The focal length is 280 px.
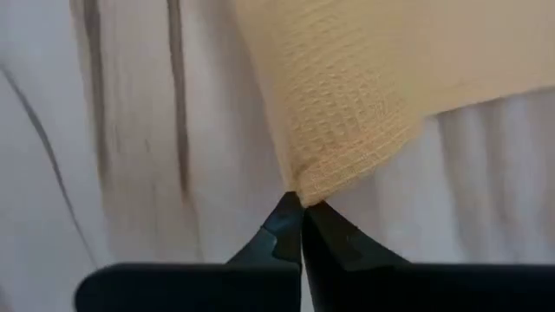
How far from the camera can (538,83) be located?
19.5 centimetres

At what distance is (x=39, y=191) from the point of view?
115 millimetres

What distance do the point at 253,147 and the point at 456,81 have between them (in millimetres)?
136

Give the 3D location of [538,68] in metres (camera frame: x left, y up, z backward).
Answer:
(-0.182, 0.061, -0.193)

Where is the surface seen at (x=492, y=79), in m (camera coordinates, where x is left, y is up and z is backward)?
(-0.142, 0.051, -0.182)

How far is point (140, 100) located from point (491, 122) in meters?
0.22

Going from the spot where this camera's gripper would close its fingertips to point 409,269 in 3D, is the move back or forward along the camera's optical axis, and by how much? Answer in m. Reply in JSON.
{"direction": "back", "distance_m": 0.073}

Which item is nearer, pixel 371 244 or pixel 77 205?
pixel 371 244

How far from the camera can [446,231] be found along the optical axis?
181mm

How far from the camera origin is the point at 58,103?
117mm

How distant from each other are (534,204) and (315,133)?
202 mm

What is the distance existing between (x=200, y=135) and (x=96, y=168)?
0.153 ft

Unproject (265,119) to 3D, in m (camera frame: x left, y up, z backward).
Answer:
(0.005, 0.019, -0.141)

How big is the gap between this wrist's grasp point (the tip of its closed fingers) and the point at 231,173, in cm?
4.5

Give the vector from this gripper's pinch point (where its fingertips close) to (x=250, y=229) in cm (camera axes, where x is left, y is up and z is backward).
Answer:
(2.3, -1.7, -3.0)

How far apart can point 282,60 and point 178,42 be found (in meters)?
0.05

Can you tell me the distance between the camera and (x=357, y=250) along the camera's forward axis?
0.201 ft

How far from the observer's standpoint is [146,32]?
127 millimetres

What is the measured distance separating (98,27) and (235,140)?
0.08 m

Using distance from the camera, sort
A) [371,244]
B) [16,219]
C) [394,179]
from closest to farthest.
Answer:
[371,244], [16,219], [394,179]

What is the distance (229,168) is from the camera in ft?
0.46

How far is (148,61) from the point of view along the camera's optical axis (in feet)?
0.42

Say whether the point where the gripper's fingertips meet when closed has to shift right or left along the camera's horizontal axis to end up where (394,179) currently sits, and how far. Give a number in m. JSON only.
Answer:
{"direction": "right", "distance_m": 0.060}

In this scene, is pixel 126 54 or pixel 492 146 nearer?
pixel 126 54

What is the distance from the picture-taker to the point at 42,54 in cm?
11.5

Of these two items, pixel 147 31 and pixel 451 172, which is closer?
pixel 147 31

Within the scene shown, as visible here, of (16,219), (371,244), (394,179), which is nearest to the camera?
(371,244)
